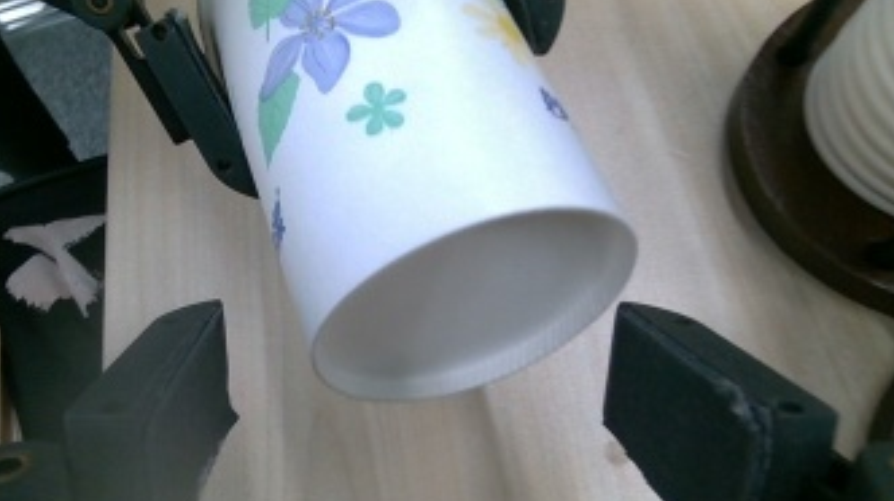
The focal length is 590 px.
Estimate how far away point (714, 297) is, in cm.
16.3
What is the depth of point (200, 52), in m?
0.114
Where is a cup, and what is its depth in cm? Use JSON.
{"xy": [469, 294], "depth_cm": 10.1}
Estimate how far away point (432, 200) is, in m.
0.076
